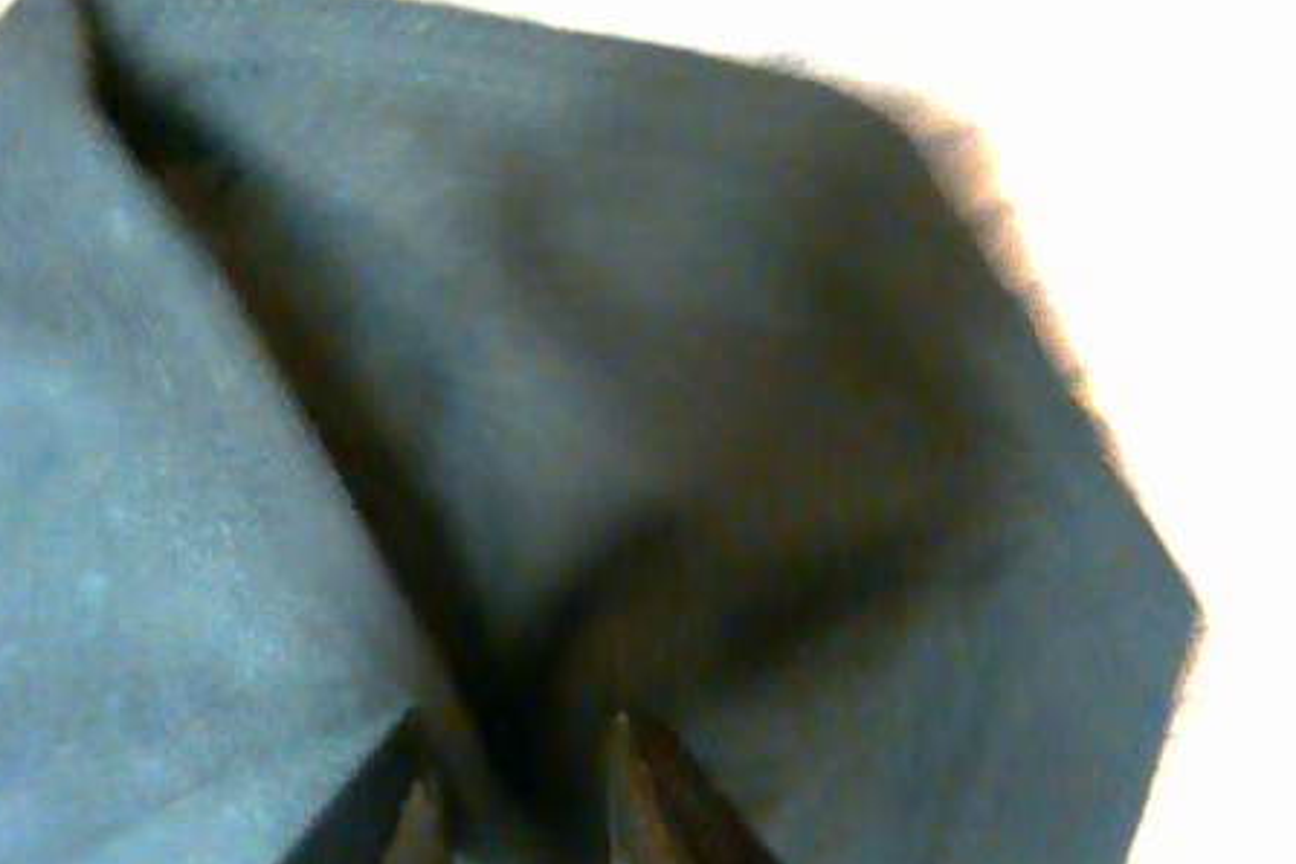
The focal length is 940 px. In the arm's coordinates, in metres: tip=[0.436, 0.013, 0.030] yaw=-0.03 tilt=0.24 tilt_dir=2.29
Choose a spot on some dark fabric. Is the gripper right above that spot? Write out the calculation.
Dark fabric: at (732, 476)
Spot straight below the gripper: (573, 594)
Error right in the image ≈ 0.022 m
Error up in the image ≈ 0.016 m
Image right, in the arm's axes = (cos(yaw), sin(yaw)) = (cos(-0.03), sin(-0.03)) = (1.000, -0.030)
Image up, in the arm's axes = (-sin(yaw), cos(yaw)) = (0.030, 1.000)
Move = error right × image right + error up × image up = 0.022 × (1.000, -0.030) + 0.016 × (0.030, 1.000) = (0.022, 0.015) m
Target = tip + move = (0.436, 0.013) + (0.022, 0.015) = (0.458, 0.028) m
Length of the move = √(0.022² + 0.015²) = 0.027 m
Lined up (within 0.02 m)? 0.027 ≥ 0.02, so no
